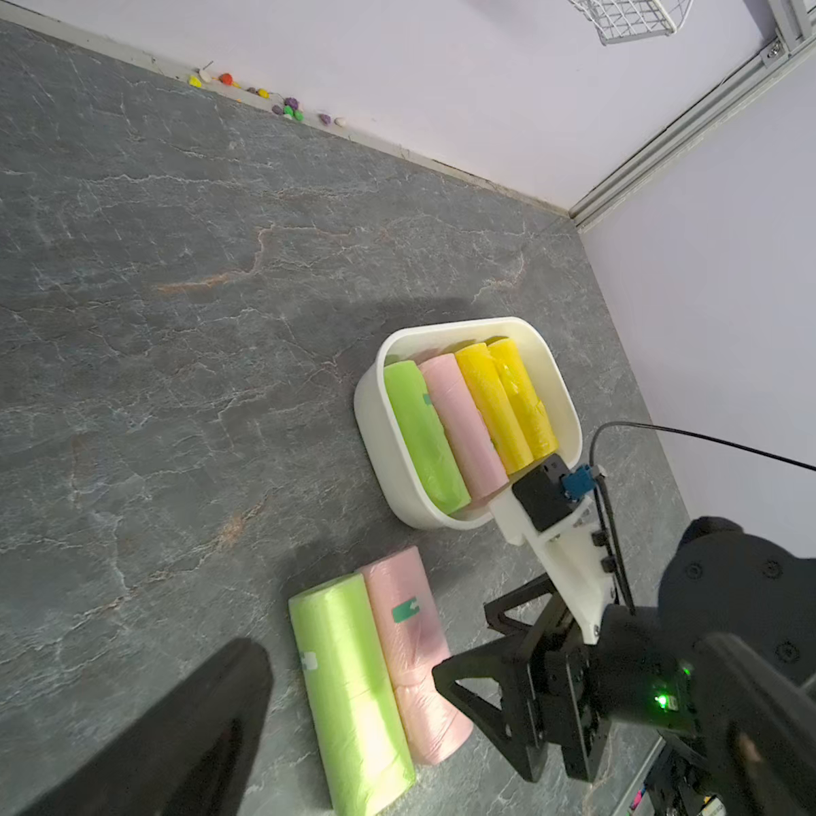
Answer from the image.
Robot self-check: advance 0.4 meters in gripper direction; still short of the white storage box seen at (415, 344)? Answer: no
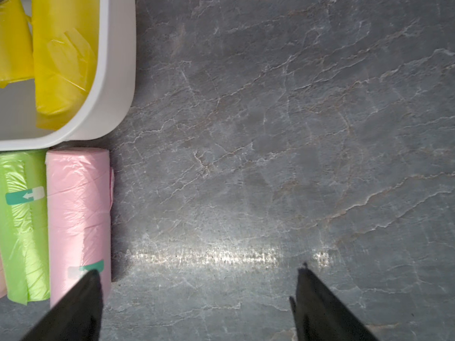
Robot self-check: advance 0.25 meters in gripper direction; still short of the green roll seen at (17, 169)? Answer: no
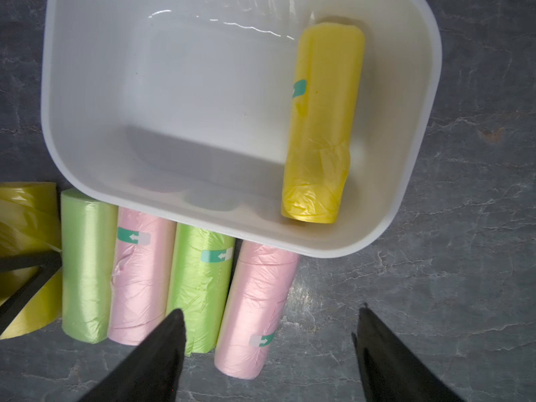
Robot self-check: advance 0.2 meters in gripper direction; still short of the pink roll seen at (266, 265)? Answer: no
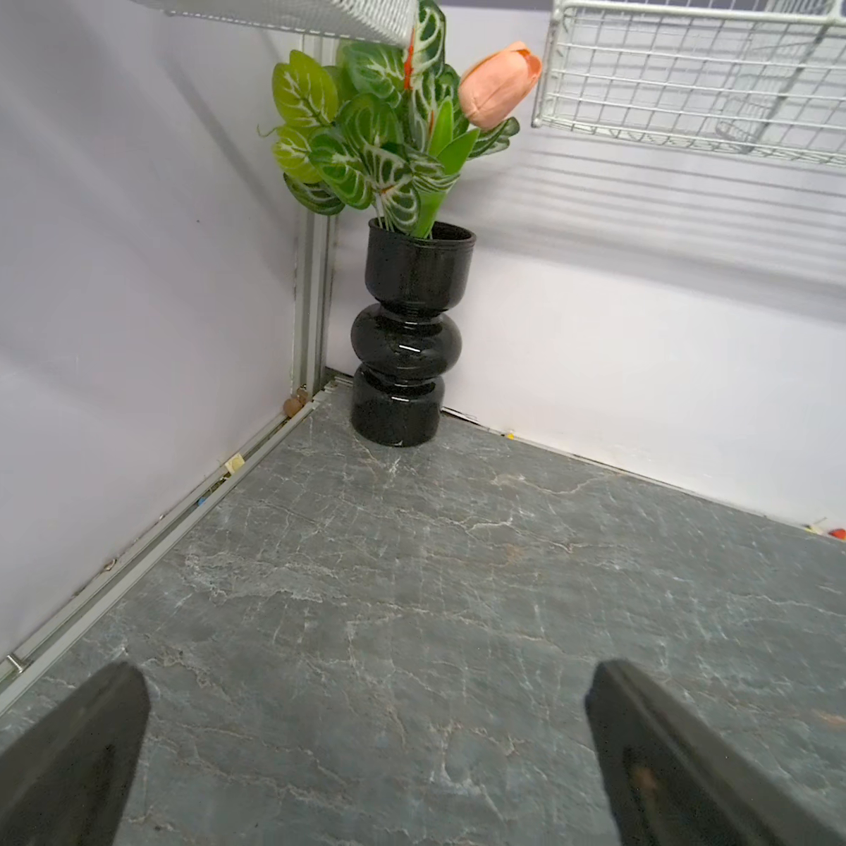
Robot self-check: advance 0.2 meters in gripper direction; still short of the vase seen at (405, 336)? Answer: yes
